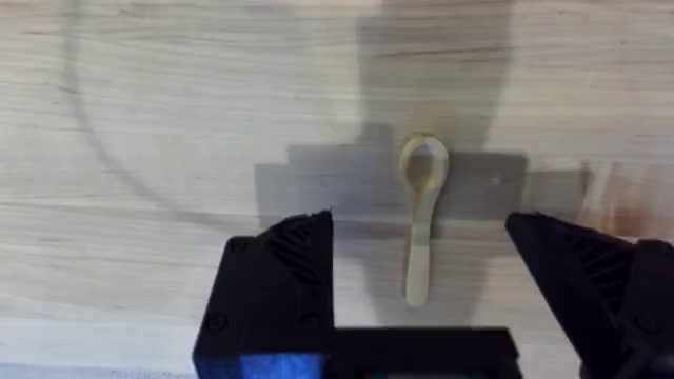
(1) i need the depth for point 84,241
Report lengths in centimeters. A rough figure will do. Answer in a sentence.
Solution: Seen from the camera, point 84,241 lies at a depth of 23cm.
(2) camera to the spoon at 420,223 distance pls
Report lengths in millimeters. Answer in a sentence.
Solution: The depth of the spoon at 420,223 is 220mm.
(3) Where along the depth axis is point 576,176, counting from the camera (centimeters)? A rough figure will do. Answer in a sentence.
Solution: Measured from the camera, point 576,176 is 21cm away.
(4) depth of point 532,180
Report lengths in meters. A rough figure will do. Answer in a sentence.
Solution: Point 532,180 lies at roughly 0.21m from the camera.
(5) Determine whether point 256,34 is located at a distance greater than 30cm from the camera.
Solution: nope
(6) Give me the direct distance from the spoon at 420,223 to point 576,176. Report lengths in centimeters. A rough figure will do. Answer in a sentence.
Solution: Between the spoon at 420,223 and point 576,176, the distance is 9cm.
